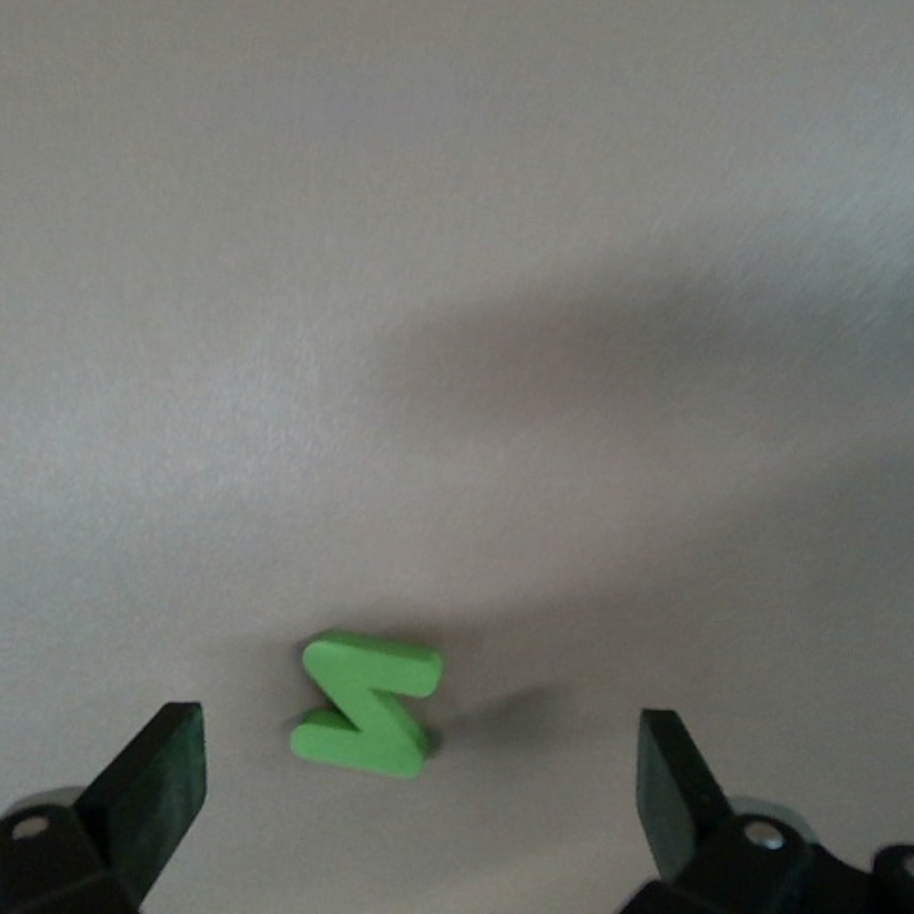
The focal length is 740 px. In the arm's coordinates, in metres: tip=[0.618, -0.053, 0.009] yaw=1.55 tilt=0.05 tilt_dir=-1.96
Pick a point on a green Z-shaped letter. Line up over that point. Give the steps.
Green Z-shaped letter: at (362, 705)
Where the gripper would land: (428, 719)
Gap right in the picture ≈ -0.014 m
Gap up in the picture ≈ 0.007 m
Picture right, in the arm's axes = (cos(yaw), sin(yaw)) = (cos(1.55), sin(1.55)) = (0.021, 1.000)
Picture up, in the arm's axes = (-sin(yaw), cos(yaw)) = (-1.000, 0.021)
Move = gap right · picture right + gap up · picture up = -0.014 · (0.021, 1.000) + 0.007 · (-1.000, 0.021) = (-0.007, -0.014) m
New position = tip + move = (0.618, -0.053) + (-0.007, -0.014) = (0.611, -0.067) m
Length of the move = √((-0.007)² + (-0.014)²) = 0.016 m
Already lined up (within 0.02 m)? 0.016 < 0.02, so yes
